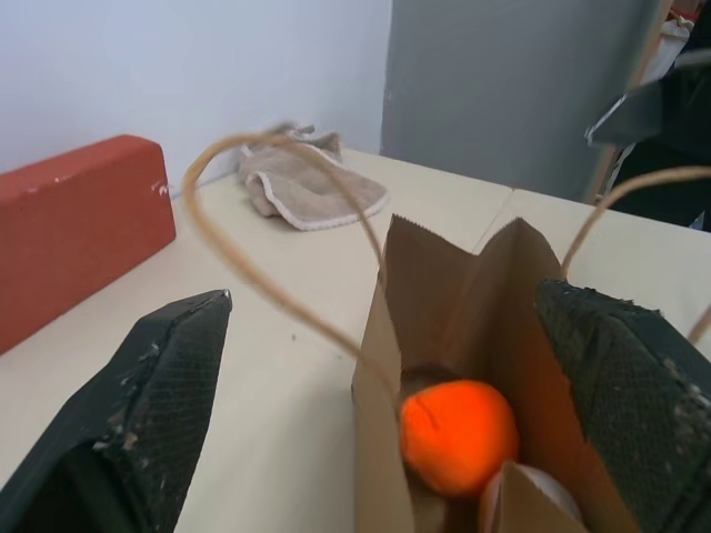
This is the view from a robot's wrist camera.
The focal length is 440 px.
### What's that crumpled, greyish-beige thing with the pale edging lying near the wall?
A cloth

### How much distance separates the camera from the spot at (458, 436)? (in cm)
24.0

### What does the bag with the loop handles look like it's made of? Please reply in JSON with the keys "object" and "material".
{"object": "bag with loop handles", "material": "brown paper"}

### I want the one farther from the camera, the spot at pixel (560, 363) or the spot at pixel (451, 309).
spot at pixel (451, 309)

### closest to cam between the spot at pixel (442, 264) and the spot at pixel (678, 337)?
spot at pixel (678, 337)

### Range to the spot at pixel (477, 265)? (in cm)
25.8

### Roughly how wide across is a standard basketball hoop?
About 46 cm (18 inches)

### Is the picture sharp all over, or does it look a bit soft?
A bit soft and blurry

